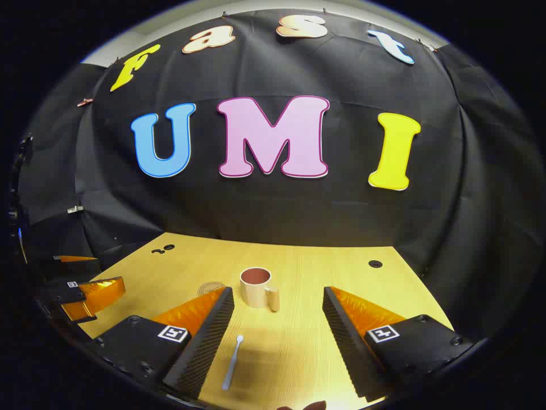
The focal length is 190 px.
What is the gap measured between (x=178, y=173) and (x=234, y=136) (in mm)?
279

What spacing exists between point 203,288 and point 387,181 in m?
0.704

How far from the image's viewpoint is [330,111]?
0.489 metres

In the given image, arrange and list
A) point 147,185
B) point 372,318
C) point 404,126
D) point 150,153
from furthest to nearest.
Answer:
1. point 147,185
2. point 150,153
3. point 404,126
4. point 372,318

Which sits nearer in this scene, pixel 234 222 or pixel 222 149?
pixel 222 149

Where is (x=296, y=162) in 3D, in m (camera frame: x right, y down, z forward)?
(0.073, -0.156, 0.568)

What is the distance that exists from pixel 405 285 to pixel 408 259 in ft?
1.035

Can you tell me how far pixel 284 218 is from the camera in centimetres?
65.6

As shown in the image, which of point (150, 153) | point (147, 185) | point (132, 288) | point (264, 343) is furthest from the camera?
point (147, 185)

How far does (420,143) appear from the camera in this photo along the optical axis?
0.453 m

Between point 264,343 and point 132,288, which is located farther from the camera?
point 132,288

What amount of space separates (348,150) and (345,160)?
0.139 feet

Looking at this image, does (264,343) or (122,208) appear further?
(122,208)

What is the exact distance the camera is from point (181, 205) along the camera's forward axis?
0.701 m

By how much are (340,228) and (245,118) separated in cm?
55.2

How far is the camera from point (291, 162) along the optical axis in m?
0.571

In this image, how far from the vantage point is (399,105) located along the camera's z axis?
16.67 inches

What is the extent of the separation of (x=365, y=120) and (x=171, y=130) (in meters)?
0.685

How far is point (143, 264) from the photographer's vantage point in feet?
1.718

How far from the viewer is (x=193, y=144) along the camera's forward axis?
58.2 centimetres

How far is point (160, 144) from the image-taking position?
582 mm

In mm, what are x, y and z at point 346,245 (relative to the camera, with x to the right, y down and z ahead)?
(292, 182, 667)

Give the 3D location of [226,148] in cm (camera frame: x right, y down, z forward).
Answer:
(-15.7, -21.5, 57.9)
